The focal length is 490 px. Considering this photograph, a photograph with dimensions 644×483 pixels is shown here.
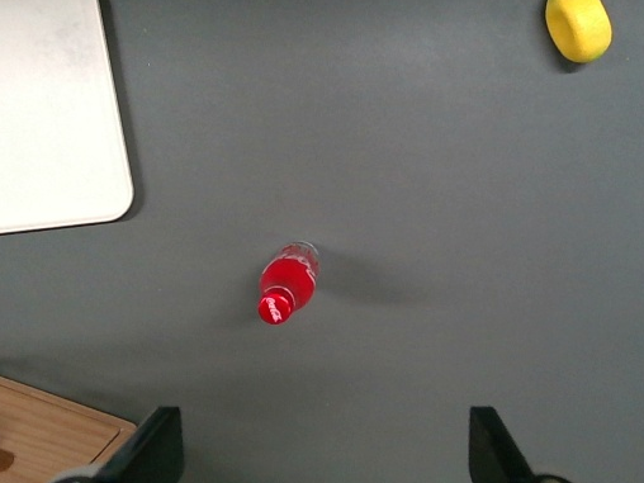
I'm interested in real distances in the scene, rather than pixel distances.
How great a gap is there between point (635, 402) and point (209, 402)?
0.546 m

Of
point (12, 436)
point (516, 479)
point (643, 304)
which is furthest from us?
point (643, 304)

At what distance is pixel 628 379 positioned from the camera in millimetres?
595

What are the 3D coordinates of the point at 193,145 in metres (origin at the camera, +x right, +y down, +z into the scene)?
(-0.146, -0.110, 0.569)

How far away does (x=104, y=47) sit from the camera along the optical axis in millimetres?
555

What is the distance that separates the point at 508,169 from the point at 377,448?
15.18 inches

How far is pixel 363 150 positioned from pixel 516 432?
410mm

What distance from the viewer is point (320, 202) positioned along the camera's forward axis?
1.882ft

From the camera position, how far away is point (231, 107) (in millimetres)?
560

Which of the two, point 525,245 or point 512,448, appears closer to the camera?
point 512,448

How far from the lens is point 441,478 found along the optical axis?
62.4 centimetres

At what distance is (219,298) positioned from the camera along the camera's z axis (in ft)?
1.958

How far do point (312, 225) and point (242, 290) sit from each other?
11.6 cm

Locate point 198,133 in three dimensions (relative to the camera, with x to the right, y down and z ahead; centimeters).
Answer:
(-14.0, -12.3, 56.7)

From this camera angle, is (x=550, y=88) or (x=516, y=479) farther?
(x=550, y=88)

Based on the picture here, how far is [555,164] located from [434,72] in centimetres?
17.8

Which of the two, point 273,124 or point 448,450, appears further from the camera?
point 448,450

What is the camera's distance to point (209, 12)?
54.5 cm

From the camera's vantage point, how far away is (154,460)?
124mm

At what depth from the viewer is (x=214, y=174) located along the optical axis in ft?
1.882

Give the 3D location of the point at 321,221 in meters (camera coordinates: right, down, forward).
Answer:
(0.000, -0.024, 0.577)

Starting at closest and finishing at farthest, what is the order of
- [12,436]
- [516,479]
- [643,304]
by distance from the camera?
[516,479] → [12,436] → [643,304]

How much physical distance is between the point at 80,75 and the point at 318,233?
0.320 metres
